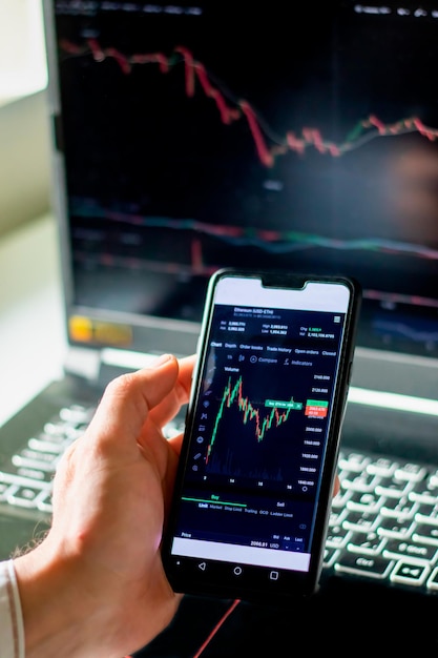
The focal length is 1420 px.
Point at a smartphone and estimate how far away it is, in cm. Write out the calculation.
Position in the image: (263, 436)
Edges: (234, 597), (291, 275)
Size in the image = √((291 - 234)² + (597 - 275)²) = 327 px
True size ≈ 15.2 cm
Depth = focal length · true size / size in the image = 1420 · 15.2 / 327 = 66.0 cm
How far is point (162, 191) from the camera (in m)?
0.798
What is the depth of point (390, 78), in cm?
72.8
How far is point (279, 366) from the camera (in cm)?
66.8
